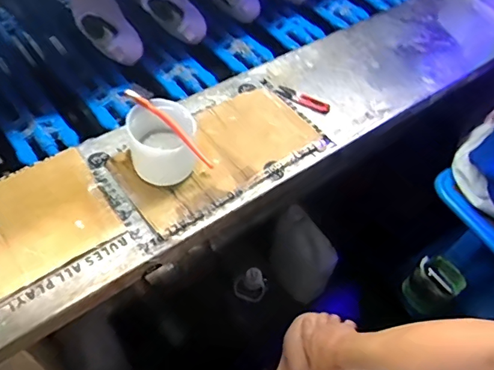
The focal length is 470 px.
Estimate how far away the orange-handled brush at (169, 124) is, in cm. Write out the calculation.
Opposite edges: (125, 90), (213, 166)
Real span parallel to the image plane ≈ 16.1 cm
Span in pixels = √((213 - 125)² + (166 - 90)²) = 116 px
Depth = focal length × real span / span in pixels = 470 × 16.1 / 116 = 65.2 cm
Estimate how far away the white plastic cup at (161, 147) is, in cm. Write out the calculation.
Opposite edges: (161, 98), (161, 186)
Real span parallel to the image plane ≈ 12.6 cm
Span in pixels = 186 - 98 = 88 px
Depth = focal length × real span / span in pixels = 470 × 12.6 / 88 = 67.3 cm
